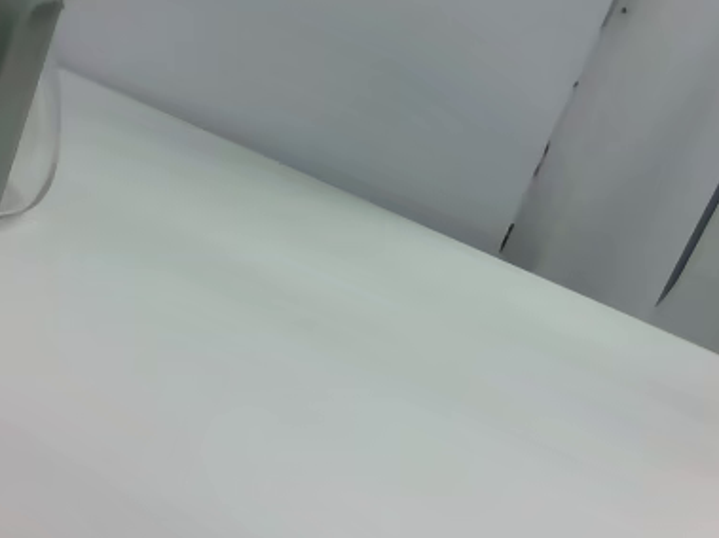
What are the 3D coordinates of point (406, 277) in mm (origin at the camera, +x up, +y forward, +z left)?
(-5, 741, -30)

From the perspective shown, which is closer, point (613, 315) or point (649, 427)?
point (649, 427)

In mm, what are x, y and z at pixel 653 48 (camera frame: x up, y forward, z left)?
(160, 856, -211)

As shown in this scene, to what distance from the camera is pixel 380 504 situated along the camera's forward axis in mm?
484

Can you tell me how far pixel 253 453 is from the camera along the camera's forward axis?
48.2cm

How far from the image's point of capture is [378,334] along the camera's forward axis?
64.3cm

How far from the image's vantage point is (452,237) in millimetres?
891

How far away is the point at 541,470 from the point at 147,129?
40.0 centimetres

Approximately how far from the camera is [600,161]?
0.885 meters

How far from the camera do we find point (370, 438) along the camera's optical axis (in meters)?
0.532

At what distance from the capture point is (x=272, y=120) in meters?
0.883

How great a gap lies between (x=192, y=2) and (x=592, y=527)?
0.512 m

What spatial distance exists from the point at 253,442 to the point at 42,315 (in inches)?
4.59

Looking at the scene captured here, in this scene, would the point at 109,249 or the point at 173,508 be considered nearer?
the point at 173,508

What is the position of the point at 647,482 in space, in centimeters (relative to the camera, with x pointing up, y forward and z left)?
(-10.7, 60.2, -14.4)

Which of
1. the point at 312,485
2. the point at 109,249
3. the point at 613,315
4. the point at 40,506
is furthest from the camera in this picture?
the point at 613,315

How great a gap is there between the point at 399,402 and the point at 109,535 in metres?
0.208

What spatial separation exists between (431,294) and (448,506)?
24.0 centimetres

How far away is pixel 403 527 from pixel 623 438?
0.205 metres

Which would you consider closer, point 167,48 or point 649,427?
point 649,427

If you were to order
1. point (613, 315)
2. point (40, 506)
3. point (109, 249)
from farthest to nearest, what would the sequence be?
point (613, 315)
point (109, 249)
point (40, 506)

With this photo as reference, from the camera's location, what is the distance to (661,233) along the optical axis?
992 mm

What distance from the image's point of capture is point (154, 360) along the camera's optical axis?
52.1cm
